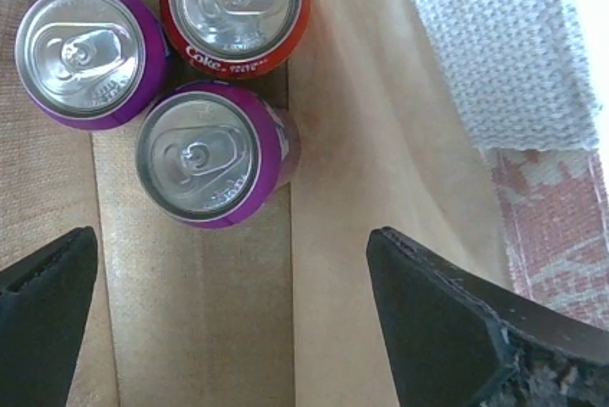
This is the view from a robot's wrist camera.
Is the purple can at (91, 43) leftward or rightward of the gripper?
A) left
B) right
A) left
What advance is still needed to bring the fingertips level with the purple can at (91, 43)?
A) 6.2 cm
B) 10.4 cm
B) 10.4 cm
